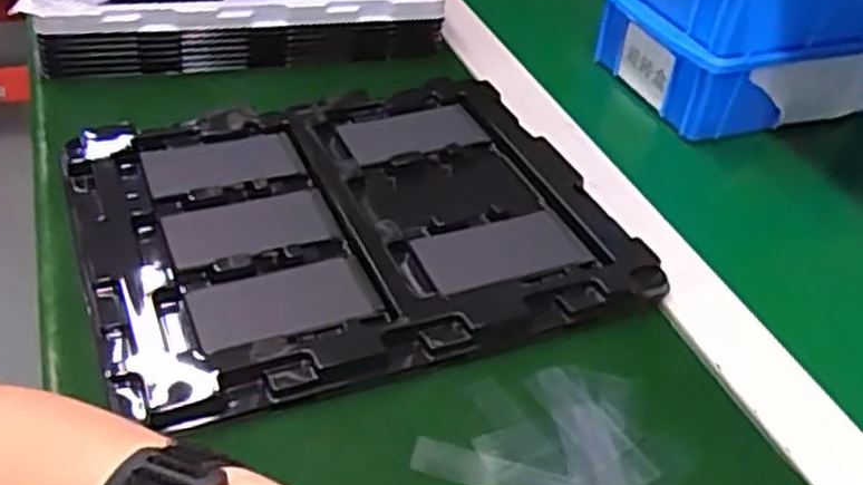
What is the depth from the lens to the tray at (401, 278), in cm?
46.9
